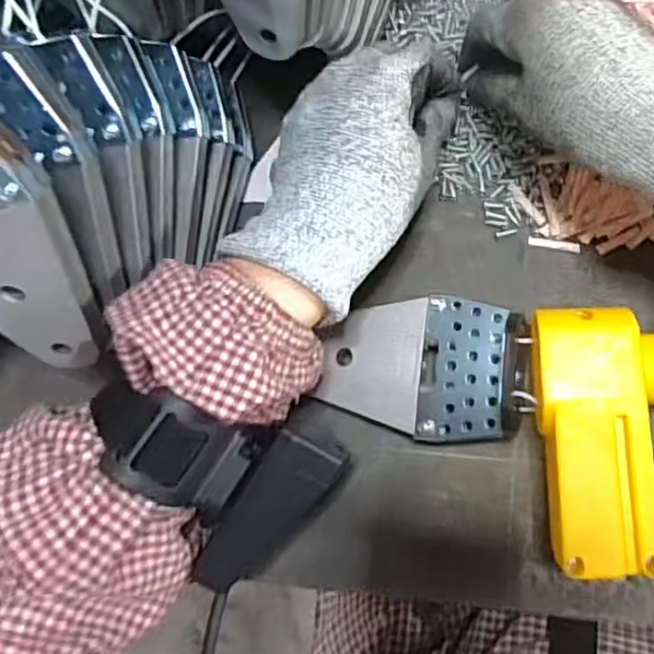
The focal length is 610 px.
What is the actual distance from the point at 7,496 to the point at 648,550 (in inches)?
9.71

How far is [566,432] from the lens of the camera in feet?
0.877

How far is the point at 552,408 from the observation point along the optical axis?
0.890 feet

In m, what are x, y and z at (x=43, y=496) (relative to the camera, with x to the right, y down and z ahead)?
(-0.096, 0.056, 0.261)

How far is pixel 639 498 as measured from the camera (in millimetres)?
261

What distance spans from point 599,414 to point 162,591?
19.2 cm

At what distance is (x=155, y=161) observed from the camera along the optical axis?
29.5 cm

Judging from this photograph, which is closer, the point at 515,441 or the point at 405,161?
the point at 405,161

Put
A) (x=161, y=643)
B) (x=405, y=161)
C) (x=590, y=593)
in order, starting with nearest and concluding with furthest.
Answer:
(x=405, y=161)
(x=590, y=593)
(x=161, y=643)

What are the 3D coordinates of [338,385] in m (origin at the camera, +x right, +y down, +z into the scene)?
(0.009, 0.027, 0.332)

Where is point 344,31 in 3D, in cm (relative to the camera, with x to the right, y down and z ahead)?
(0.9, -17.1, 33.5)

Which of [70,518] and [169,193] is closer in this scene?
[70,518]

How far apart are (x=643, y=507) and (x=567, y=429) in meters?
0.045

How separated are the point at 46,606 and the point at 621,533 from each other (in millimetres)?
219

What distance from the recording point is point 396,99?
264 mm

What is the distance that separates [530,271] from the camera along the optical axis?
1.084 feet

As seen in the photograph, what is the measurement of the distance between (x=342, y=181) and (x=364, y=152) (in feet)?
0.053

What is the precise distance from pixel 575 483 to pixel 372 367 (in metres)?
0.114

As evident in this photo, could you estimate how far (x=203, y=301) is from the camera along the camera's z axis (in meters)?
0.258

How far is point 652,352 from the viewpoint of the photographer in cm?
27.9

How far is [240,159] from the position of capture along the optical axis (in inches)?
14.14

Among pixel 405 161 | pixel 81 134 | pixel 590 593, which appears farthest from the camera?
pixel 590 593

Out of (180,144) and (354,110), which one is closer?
(354,110)
